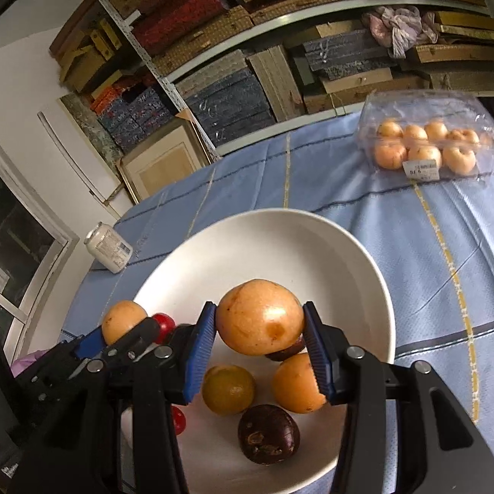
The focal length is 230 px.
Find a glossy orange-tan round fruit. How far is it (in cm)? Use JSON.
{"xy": [261, 315], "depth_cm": 10.3}
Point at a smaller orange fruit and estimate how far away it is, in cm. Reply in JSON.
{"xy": [294, 384], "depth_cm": 11.4}
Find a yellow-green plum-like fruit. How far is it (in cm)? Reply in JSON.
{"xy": [228, 388], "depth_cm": 12.3}
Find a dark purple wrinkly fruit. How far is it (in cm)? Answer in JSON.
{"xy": [268, 433], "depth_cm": 10.1}
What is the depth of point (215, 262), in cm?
24.9
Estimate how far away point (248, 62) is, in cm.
86.1
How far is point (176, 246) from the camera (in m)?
0.339
